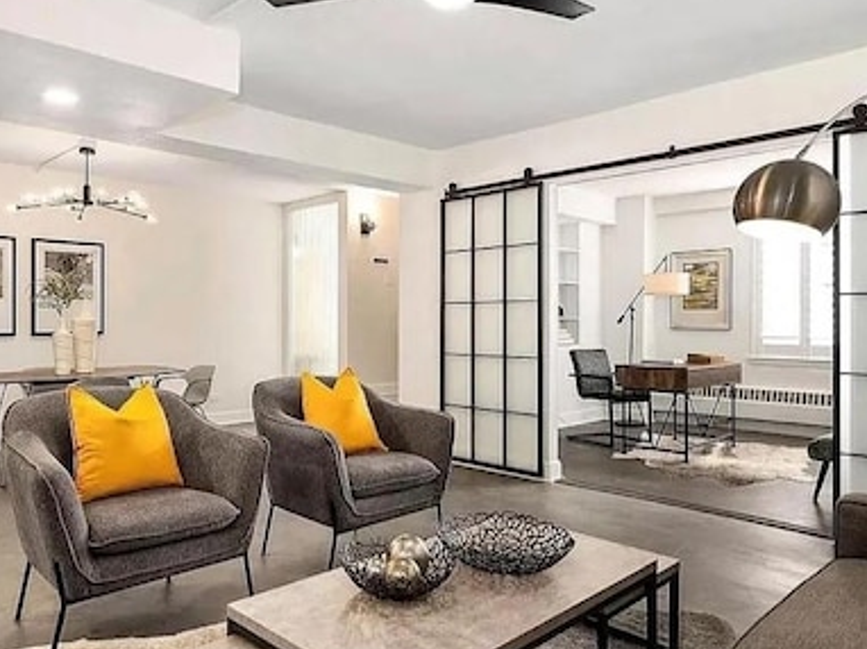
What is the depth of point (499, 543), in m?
1.971
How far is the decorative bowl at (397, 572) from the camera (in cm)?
175.0
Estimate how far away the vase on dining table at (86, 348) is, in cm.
497.7
